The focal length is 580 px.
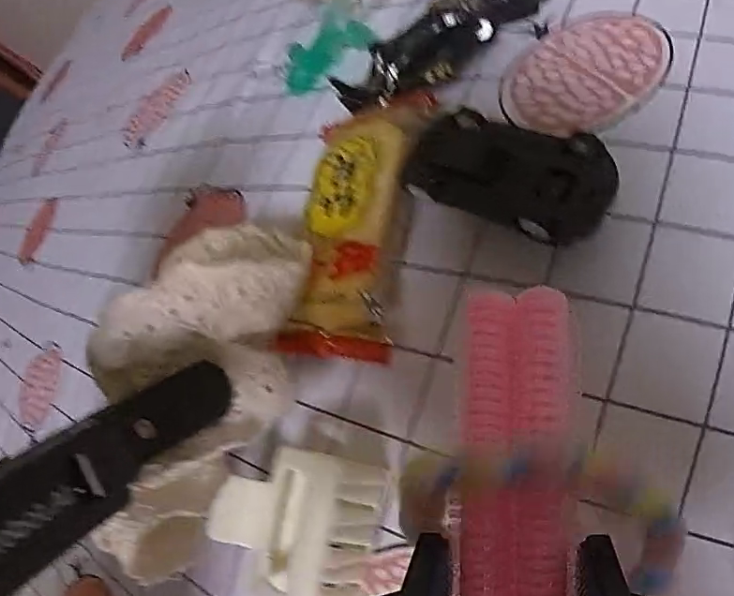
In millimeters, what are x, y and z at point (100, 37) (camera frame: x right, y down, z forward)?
(-351, -335, 622)

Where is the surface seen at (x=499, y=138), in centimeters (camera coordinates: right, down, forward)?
(3.8, -4.9, 16.7)

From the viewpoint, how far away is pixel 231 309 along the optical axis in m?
0.173

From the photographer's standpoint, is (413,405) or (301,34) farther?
(301,34)

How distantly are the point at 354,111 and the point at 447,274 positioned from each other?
8.2cm

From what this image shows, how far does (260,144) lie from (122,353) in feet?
0.496

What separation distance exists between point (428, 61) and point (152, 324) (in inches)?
5.37

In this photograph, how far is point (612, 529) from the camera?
12.6 centimetres

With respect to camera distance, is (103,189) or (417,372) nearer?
(417,372)

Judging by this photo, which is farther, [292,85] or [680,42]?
[292,85]

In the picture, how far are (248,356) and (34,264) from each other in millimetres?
379

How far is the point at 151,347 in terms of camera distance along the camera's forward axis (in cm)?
16.0

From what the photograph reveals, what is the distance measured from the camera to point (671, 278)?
14.3 centimetres

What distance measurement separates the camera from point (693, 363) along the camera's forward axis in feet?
0.431

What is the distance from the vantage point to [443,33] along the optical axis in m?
0.203

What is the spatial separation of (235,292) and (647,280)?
0.121 m

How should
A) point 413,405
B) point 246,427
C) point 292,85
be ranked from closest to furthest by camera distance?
point 246,427 → point 413,405 → point 292,85

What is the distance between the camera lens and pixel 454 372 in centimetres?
17.1

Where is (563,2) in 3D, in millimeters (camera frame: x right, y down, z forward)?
(72, -125, 206)

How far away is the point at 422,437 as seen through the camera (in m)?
0.170

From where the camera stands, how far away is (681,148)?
154 mm

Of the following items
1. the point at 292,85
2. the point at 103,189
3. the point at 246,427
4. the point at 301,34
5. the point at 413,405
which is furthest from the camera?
the point at 103,189

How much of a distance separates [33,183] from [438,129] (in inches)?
21.08
